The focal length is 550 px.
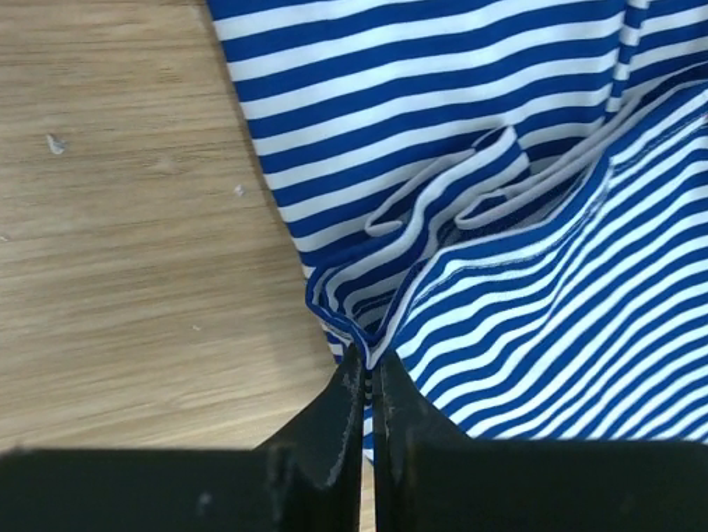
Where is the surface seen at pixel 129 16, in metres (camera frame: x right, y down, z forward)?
(-0.052, -0.058, 0.133)

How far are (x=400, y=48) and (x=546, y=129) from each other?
0.053 metres

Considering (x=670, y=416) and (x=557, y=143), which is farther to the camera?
(x=670, y=416)

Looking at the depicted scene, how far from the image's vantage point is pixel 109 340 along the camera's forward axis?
0.523ft

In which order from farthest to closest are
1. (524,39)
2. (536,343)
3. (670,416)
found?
1. (670,416)
2. (536,343)
3. (524,39)

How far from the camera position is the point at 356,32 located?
143mm

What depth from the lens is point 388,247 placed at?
0.513ft

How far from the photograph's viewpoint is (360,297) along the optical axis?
16.1 centimetres

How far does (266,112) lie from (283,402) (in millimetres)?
94

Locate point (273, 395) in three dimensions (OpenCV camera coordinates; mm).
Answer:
(-27, 43, 183)

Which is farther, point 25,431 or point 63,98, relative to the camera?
point 25,431

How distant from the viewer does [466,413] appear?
191 mm

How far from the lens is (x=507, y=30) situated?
0.505 feet

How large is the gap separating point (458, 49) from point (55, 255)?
12.1cm

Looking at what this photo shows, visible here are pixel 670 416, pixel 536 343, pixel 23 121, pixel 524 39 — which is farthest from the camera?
pixel 670 416

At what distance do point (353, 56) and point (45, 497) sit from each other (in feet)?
0.436

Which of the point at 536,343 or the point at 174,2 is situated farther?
the point at 536,343

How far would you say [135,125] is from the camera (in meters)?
0.141

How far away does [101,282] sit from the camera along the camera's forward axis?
15.3 cm

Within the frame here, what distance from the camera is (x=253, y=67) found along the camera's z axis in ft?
0.461

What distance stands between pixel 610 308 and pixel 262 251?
5.12 inches

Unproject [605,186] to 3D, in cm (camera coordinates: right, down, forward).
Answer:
(7.8, -2.5, 16.7)

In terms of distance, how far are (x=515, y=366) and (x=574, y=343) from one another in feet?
0.090
